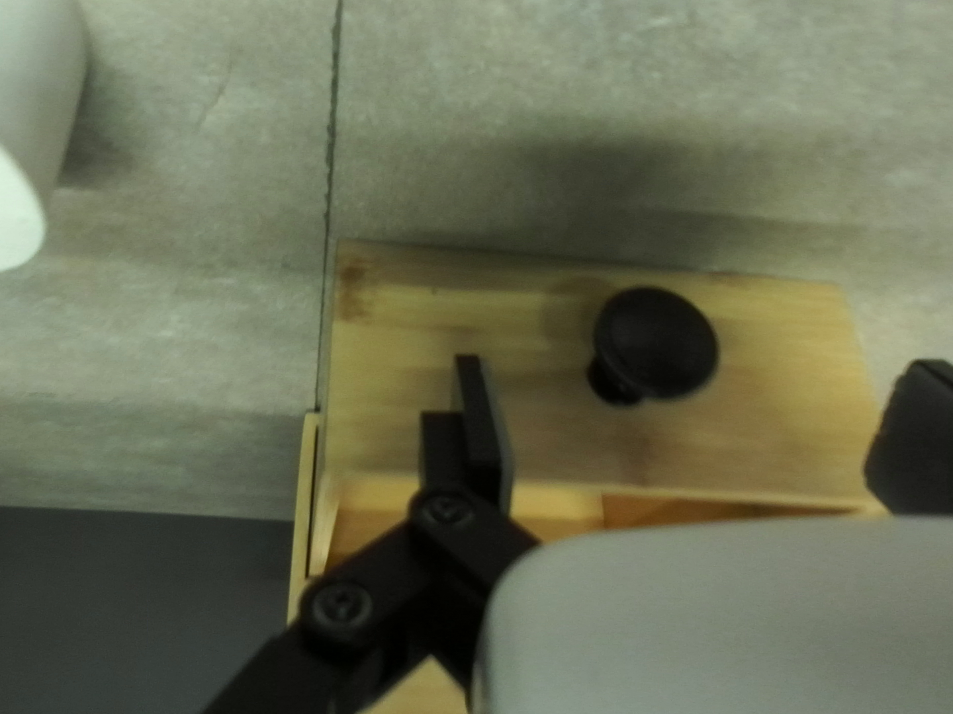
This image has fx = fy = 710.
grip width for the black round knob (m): 0.029
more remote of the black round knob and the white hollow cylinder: black round knob
